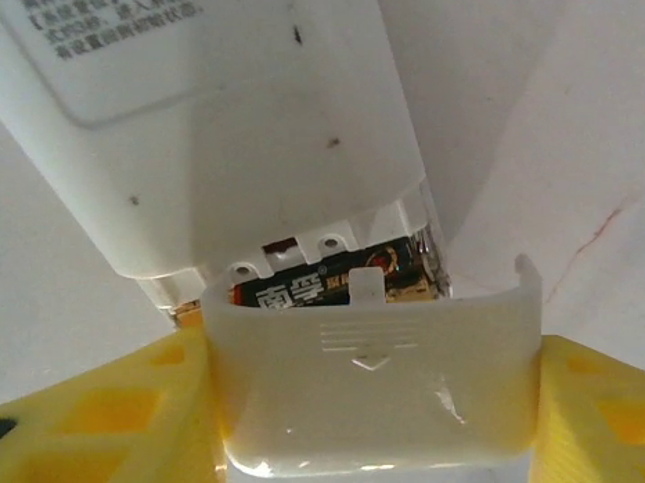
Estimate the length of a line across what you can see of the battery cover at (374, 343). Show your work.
Physical span ≈ 3.2 cm
Edges: (369, 267), (383, 469)
Apparent span = √((383 − 369)² + (469 − 267)²) = 202 px
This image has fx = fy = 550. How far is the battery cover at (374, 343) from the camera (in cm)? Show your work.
Distance = focal length × physical span ÷ apparent span = 550 × 3.2 ÷ 202 = 8.7 cm
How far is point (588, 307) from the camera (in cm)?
13.1
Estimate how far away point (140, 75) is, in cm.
6.7
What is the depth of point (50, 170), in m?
0.07
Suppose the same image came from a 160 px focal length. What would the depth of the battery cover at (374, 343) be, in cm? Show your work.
Distance = focal length × physical span ÷ apparent span = 160 × 3.2 ÷ 202 = 2.5 cm
